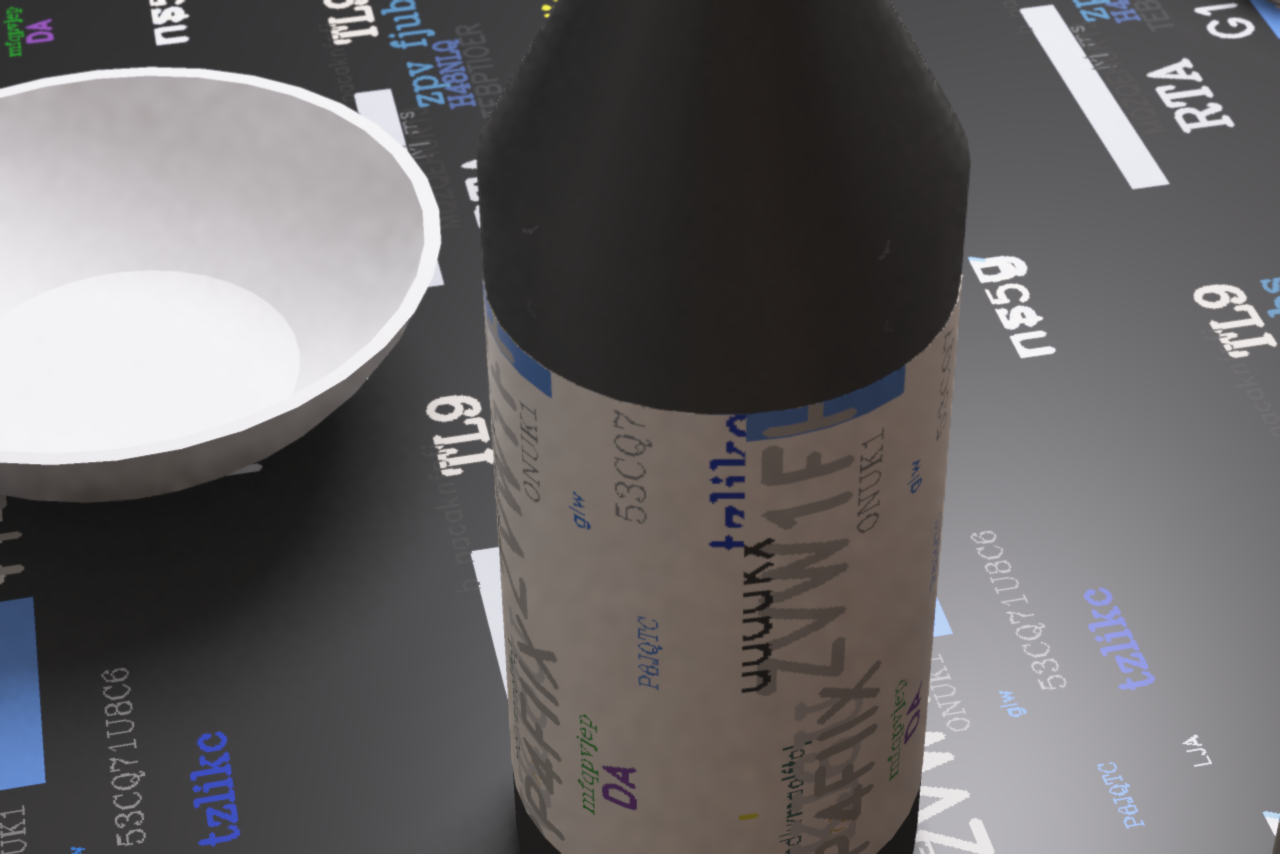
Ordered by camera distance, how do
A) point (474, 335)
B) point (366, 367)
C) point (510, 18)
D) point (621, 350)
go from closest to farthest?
point (621, 350) < point (366, 367) < point (474, 335) < point (510, 18)

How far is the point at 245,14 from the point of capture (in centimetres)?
63.2

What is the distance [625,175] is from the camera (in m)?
0.331

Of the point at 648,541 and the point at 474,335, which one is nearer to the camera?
the point at 648,541

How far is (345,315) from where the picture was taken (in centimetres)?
52.4

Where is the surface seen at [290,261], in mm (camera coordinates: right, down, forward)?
(-70, -33, 541)

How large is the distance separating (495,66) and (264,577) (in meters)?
0.173

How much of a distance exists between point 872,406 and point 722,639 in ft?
0.135

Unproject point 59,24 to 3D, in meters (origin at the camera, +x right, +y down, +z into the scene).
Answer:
(-0.135, -0.094, 0.630)

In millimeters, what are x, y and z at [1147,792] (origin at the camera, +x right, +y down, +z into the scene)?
(83, 60, 441)

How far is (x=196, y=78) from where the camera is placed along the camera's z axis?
54.8 cm

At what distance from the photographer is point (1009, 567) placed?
0.483 metres

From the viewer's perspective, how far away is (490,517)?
1.624 ft

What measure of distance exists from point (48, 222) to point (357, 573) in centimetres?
11.6

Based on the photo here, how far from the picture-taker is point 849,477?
1.167 ft

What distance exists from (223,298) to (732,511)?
213 millimetres

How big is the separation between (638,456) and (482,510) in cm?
14.9

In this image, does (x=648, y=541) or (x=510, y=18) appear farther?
(x=510, y=18)

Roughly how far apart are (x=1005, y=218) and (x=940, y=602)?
0.119 meters

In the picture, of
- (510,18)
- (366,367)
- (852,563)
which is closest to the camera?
(852,563)

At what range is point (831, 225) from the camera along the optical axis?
332 millimetres

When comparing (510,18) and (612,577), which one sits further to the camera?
(510,18)

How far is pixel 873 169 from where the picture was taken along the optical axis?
1.097 ft
